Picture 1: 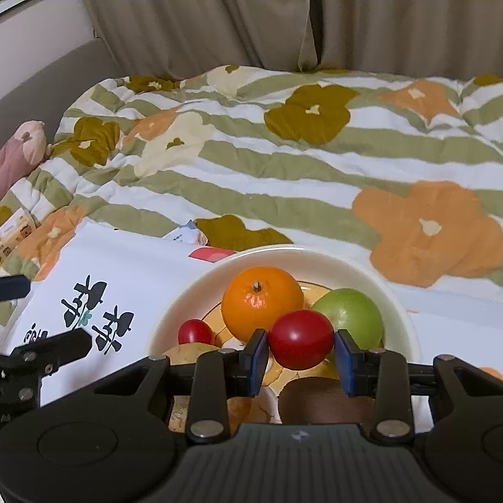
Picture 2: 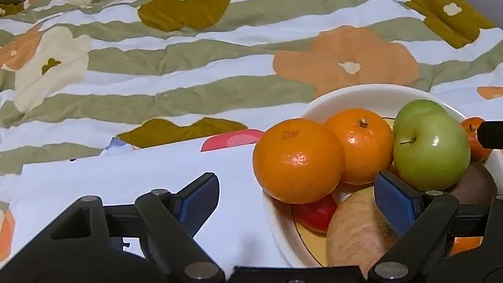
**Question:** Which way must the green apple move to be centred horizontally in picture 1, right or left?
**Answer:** Left

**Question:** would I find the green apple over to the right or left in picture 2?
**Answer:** Right

